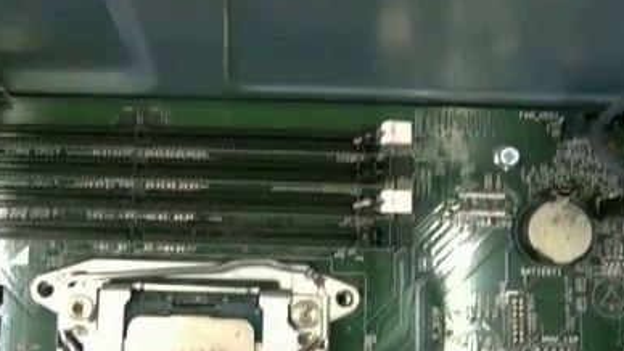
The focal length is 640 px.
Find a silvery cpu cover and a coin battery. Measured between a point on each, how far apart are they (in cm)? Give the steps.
Silvery cpu cover: pixel (188, 289), depth: about 19.6 cm
Coin battery: pixel (554, 231), depth: about 19.6 cm
Offset across the image: about 11.4 cm
Depth offset = 19.6 - 19.6 = 0.0 cm
Straight-line distance = sqrt(offset across the image^2 + depth offset^2) = sqrt(11.4^2 + 0.0^2) = 11.4 cm
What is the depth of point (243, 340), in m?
0.192
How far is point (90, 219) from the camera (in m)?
0.203
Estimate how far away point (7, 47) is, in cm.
18.0
